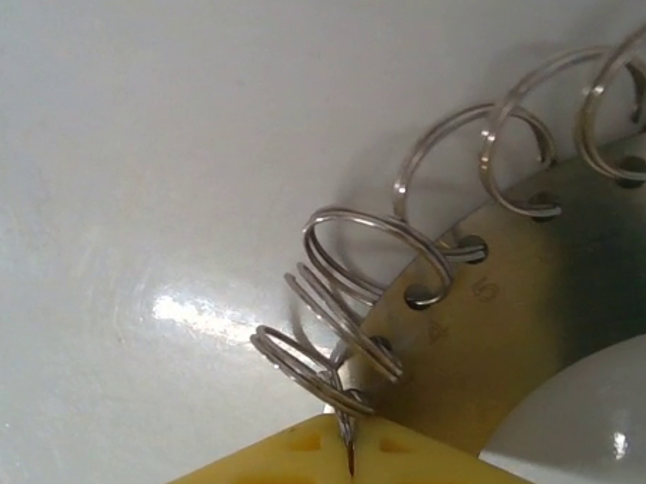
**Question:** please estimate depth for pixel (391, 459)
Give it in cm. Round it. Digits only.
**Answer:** 7

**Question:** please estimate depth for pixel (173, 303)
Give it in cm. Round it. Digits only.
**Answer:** 10

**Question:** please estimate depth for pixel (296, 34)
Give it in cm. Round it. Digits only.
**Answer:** 8

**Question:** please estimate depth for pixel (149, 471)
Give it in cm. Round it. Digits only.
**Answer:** 12

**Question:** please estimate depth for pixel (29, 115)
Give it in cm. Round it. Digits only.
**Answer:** 10

